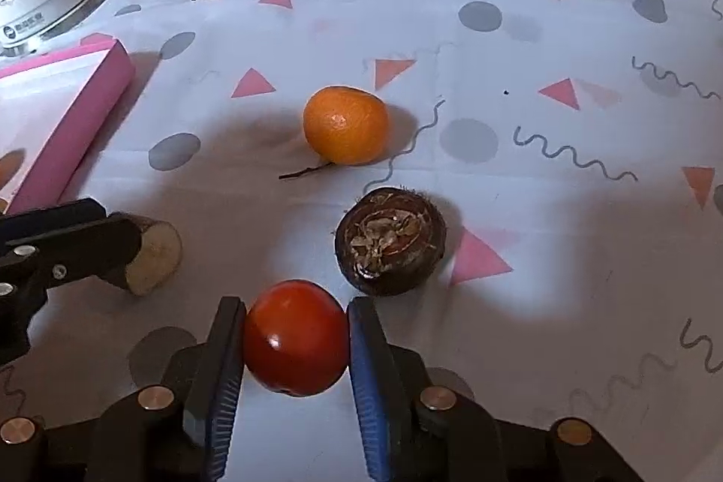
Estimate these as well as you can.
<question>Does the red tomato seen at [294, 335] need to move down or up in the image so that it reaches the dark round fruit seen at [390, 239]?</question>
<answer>up</answer>
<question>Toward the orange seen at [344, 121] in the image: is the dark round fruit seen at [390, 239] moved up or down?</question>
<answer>up</answer>
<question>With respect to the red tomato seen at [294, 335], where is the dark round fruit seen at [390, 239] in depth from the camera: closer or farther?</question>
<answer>farther</answer>
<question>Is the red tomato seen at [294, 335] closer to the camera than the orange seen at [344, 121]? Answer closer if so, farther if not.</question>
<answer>closer</answer>
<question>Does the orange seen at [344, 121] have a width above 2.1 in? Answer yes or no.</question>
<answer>no</answer>
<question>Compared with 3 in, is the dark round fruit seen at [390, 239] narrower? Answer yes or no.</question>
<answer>yes</answer>
